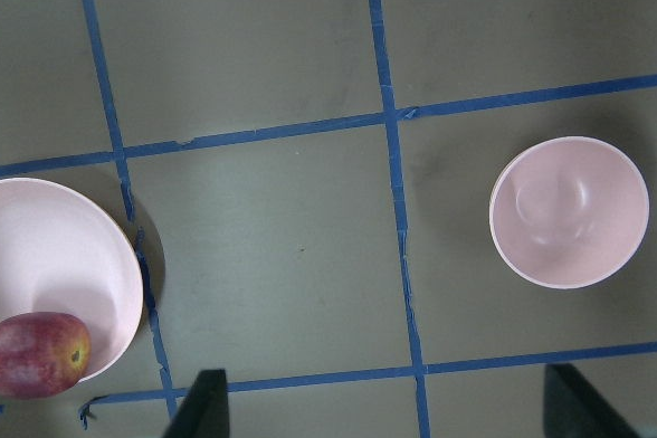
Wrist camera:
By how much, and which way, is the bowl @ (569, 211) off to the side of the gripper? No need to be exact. Right 0.18 meters
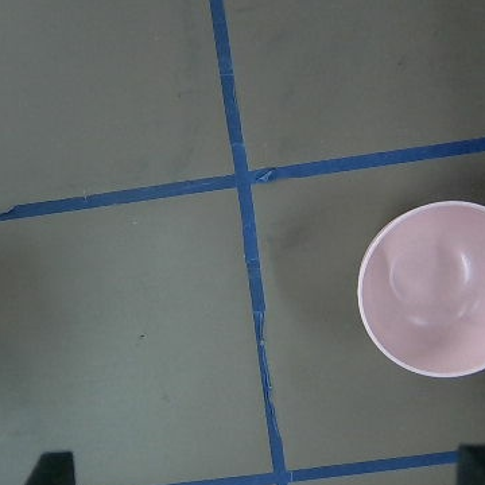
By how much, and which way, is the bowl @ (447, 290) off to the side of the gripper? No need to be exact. Right 0.16 meters
